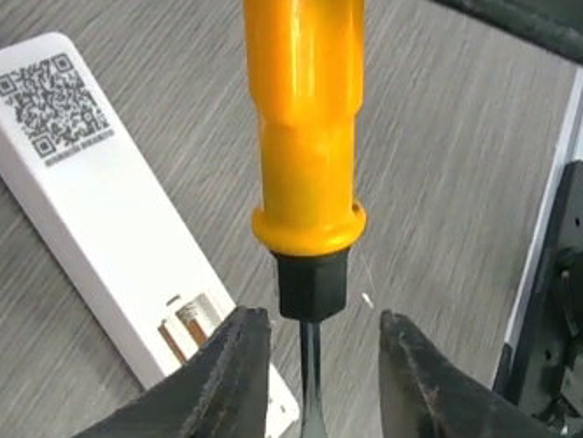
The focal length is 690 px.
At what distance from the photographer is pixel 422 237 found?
0.340 metres

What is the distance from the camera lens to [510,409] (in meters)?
0.088

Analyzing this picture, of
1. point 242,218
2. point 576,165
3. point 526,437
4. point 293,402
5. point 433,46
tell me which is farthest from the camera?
point 576,165

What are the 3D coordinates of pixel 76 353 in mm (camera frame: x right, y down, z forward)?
(-66, 41, 215)

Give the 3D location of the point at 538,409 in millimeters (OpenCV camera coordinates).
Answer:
(133, 102, 357)

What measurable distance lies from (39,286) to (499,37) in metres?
0.338

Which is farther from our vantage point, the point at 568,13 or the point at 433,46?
the point at 433,46

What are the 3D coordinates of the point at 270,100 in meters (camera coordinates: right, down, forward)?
(-0.003, -0.017, 0.101)

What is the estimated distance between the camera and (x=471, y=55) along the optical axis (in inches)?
16.17

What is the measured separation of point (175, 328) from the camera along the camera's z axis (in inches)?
8.63

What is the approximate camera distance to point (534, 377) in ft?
1.178

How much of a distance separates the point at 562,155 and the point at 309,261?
39.5cm

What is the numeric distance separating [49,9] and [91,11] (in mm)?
15

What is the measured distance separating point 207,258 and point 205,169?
0.113 feet

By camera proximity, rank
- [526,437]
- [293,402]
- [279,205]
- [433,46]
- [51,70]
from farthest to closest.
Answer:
[433,46] → [293,402] → [51,70] → [279,205] → [526,437]

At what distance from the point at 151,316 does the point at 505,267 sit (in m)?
0.237

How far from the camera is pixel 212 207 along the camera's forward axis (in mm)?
261

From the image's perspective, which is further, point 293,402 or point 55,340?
point 293,402

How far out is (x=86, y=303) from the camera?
22.1 centimetres

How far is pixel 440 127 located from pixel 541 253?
10.6cm

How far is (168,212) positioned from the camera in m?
0.223

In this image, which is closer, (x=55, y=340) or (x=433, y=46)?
(x=55, y=340)

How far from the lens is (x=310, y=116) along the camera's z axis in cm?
10.0
